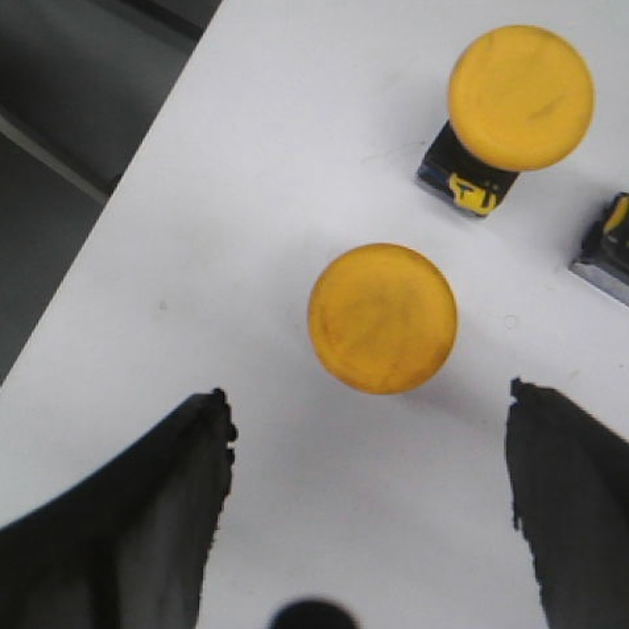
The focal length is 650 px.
**Along the approach axis only, how far from the fingertips to the yellow button at pixel (x=381, y=302)?**
5.3 centimeters.

**How far is the yellow button at pixel (x=381, y=302) laterally from where the fingertips are?**
0.4 centimeters right.

**by how far is the yellow button at pixel (x=381, y=302) above or below the gripper axis in the wrist cam image**
1.1 centimeters up.

